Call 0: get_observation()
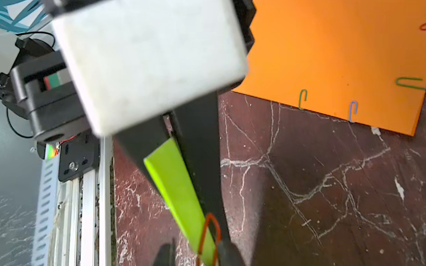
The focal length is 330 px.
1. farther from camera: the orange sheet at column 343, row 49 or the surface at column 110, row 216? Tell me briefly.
The surface at column 110, row 216 is the farther one.
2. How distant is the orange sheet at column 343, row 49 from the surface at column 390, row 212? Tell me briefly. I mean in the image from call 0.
151 mm
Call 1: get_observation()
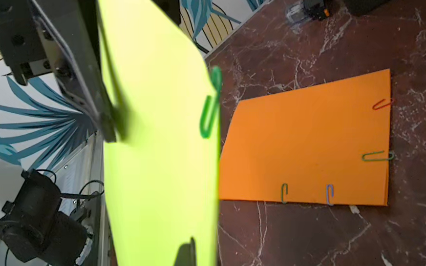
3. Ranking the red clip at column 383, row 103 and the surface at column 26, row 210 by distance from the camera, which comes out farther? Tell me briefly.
The surface at column 26, row 210 is more distant.
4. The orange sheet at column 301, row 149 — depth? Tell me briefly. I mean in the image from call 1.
I'd estimate 386 mm.
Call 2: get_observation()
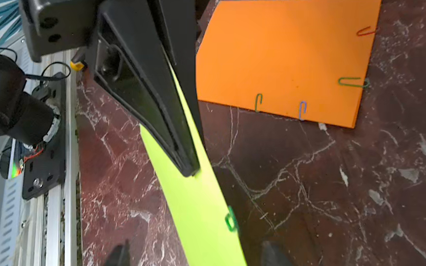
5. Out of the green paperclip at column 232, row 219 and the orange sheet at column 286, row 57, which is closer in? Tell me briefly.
The green paperclip sits closer.
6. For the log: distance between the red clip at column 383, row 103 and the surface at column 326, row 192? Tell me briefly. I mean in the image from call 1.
Straight line: 107 mm.
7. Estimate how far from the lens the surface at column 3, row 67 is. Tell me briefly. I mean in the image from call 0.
Somewhere near 372 mm.
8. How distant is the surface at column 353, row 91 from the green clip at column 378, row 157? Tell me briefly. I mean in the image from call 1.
It comes to 87 mm.
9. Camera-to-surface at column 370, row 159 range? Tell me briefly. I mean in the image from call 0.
It's 304 mm away.
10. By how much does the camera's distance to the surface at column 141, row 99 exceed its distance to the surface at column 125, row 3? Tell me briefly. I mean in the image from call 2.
Around 37 mm deeper.
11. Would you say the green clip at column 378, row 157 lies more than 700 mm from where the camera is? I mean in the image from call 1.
No
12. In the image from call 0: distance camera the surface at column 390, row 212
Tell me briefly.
Close to 286 mm.
